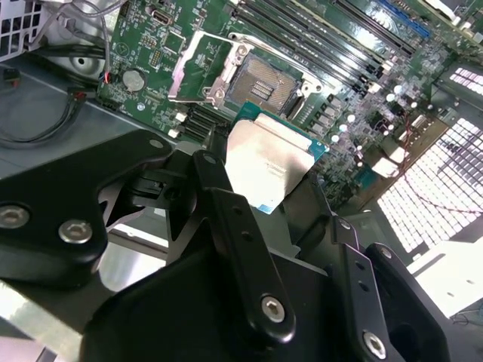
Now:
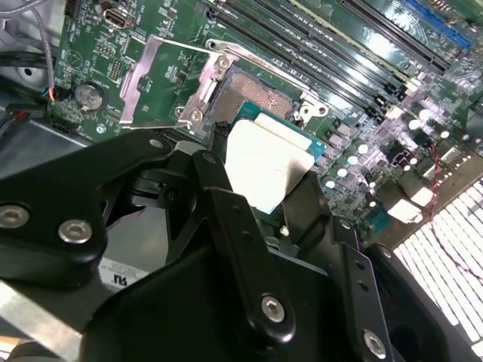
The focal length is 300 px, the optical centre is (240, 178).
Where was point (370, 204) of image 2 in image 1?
[358, 164]
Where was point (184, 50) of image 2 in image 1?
[212, 41]
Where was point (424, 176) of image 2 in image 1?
[399, 139]
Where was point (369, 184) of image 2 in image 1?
[357, 147]
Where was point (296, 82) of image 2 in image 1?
[298, 65]
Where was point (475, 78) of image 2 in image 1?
[435, 60]
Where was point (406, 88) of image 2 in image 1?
[383, 68]
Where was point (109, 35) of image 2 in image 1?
[152, 30]
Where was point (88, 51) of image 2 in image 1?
[134, 43]
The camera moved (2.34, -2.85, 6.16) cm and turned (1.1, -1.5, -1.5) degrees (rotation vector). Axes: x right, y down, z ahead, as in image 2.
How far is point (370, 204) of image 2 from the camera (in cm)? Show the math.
In image 1: (358, 164)
Lens distortion: small
With the camera's turn undone = (358, 164) rotated by (-1.1, 1.5, 1.5) degrees = (367, 173)
Parallax in y = 173 - 204 = -31 px
Pixels from centre = 173 - 178 = -5 px
Depth = (focal length * move down - pixels from centre * move ahead) / parallax = (300 * (-2.85) - (-5) * 6.16) / (-31) = (-855 - (-30.8)) / (-31) = -824.2 / (-31) = 26.6 cm
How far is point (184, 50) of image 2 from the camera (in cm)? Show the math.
In image 1: (212, 41)
Lens distortion: small
With the camera's turn undone = (212, 41) rotated by (-1.1, 1.5, 1.5) degrees = (224, 48)
Parallax in x = 224 - 184 = 40 px
Pixels from centre = 224 - 240 = -16 px
Depth = (focal length * move right - pixels from centre * move ahead) / parallax = (300 * 2.34 - (-16) * 6.16) / 40 = (702 - (-98.56)) / 40 = 800.56 / 40 = 20.0 cm
